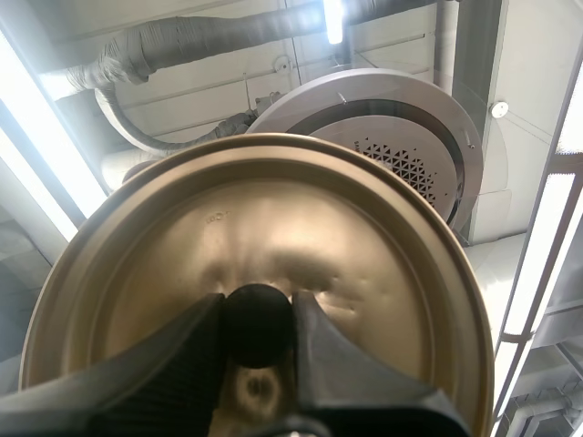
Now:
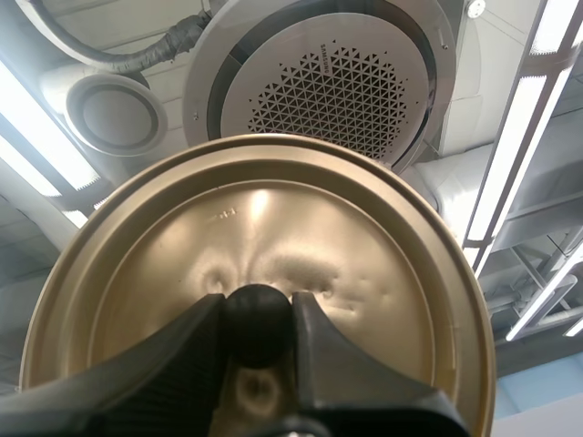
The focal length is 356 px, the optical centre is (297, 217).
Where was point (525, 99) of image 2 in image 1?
[555, 194]
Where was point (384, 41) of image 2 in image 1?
[414, 139]
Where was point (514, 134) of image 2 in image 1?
[546, 227]
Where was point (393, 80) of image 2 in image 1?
[422, 174]
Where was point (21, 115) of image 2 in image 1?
[82, 191]
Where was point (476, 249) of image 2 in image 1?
[515, 345]
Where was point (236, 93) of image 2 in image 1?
hidden
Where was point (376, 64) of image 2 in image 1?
[406, 159]
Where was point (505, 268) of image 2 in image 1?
[549, 367]
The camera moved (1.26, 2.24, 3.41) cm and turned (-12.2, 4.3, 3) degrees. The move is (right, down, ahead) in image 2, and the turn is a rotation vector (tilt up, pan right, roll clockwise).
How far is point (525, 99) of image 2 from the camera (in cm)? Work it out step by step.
Same point in image 1: (555, 194)
Lens distortion: small
Corrected for the turn = (555, 194) rotated by (12.2, -4.3, -3) degrees = (522, 106)
Parallax in y = 106 - 99 = 7 px, too small to triangulate
Depth by eye: about 139.5 cm
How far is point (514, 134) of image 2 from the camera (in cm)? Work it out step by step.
Same point in image 1: (546, 227)
Lens distortion: small
Corrected for the turn = (546, 227) rotated by (12.2, -4.3, -3) degrees = (511, 140)
Parallax in y = 140 - 134 = 6 px, too small to triangulate
Depth by eye: about 152.6 cm
